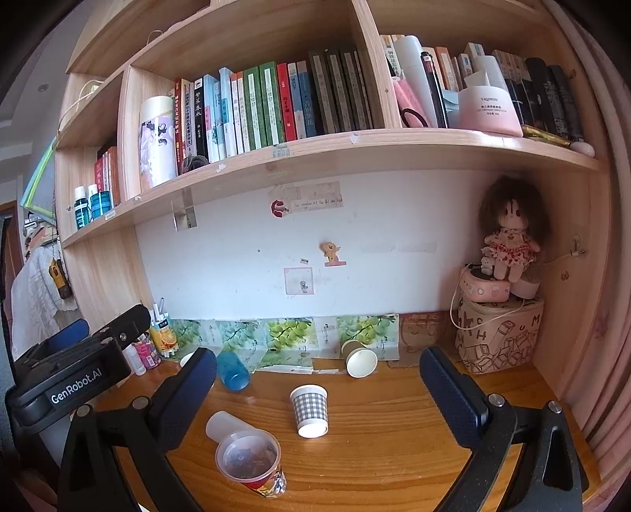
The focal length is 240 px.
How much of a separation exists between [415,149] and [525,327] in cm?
44.1

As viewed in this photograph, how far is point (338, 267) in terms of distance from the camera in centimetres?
57.1

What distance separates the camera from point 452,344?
56.1 centimetres

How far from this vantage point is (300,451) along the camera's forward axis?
0.348 metres

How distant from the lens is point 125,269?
59.9cm

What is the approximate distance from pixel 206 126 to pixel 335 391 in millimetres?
597

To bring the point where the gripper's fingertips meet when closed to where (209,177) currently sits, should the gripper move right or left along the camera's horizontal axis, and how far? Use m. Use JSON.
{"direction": "left", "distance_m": 0.129}

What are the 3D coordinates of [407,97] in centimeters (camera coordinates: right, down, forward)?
(10.4, -21.3, 21.4)

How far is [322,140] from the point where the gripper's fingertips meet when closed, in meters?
0.193

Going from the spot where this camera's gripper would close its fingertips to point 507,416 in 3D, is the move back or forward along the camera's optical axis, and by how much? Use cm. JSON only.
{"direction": "back", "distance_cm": 7.6}

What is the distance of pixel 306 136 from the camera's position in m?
0.353

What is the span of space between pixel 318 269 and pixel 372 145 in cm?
39.4

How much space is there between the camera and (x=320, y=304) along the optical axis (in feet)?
1.999

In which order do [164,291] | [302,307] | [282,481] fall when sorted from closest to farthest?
[282,481] → [302,307] → [164,291]

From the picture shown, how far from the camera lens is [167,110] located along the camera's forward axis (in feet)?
0.887

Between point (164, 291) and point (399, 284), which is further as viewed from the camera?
point (164, 291)

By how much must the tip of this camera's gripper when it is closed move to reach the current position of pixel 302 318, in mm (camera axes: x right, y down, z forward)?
(-44, 66, 501)

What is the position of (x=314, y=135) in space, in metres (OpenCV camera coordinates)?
(-0.007, -0.235, 0.352)

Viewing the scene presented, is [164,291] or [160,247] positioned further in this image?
[164,291]

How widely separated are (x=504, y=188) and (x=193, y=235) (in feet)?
2.586

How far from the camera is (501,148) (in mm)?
179

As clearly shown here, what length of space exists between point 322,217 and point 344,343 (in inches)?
12.05

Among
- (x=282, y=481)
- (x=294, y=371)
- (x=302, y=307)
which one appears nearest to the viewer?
(x=282, y=481)

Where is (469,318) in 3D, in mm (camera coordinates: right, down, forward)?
(324, 86, 450)

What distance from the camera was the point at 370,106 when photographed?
0.308 meters

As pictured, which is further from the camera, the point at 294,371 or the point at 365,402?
the point at 294,371

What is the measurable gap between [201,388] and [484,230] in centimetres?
60.3
